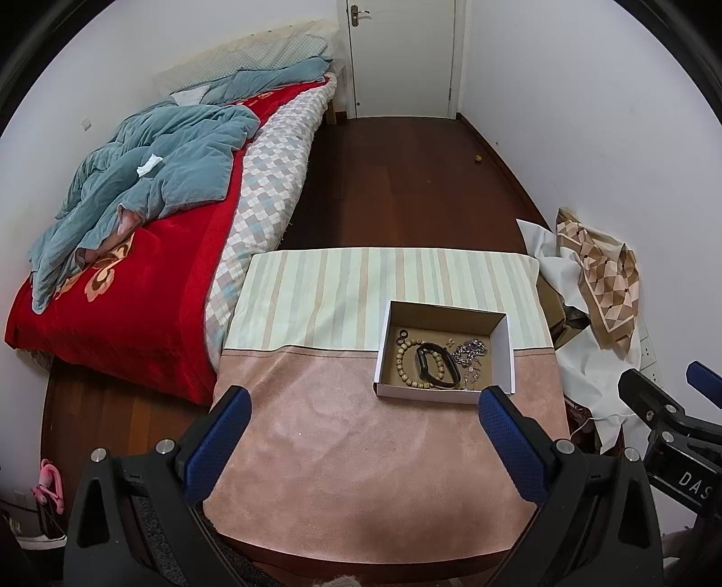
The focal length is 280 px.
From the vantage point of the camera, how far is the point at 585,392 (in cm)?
59.9

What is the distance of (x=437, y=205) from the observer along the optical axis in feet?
4.22

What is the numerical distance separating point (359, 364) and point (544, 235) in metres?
0.88

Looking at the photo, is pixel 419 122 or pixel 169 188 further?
pixel 419 122

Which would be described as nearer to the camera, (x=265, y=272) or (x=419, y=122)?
(x=265, y=272)

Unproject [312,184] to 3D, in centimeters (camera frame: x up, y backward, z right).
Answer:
(68.0, -142.6, -28.5)

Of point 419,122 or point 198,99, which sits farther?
point 419,122

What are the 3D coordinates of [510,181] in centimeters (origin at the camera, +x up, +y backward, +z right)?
(74.6, -135.8, 87.8)

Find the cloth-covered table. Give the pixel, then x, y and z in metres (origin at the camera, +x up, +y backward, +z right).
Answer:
[343,434], at (-0.178, -0.359, -0.027)

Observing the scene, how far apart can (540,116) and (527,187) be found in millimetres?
420

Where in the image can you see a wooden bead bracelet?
[399, 357]

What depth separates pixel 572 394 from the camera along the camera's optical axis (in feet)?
2.08

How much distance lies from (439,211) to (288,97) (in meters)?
0.98

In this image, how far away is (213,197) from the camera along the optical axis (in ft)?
1.87

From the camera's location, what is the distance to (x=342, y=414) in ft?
1.23

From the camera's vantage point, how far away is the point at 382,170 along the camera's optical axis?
4.823 feet

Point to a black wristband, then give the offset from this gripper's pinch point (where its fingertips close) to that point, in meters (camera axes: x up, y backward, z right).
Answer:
(427, 368), offset (-0.052, -0.243, 0.090)

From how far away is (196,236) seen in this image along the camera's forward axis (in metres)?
0.51

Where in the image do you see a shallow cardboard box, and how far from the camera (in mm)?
[509,348], 339 mm

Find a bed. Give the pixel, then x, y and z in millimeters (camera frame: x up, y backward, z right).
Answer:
(149, 253), at (124, -494, -496)

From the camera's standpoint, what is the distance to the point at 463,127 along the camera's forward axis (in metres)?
1.84

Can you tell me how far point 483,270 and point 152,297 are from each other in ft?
2.14

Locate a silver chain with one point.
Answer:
(472,350)
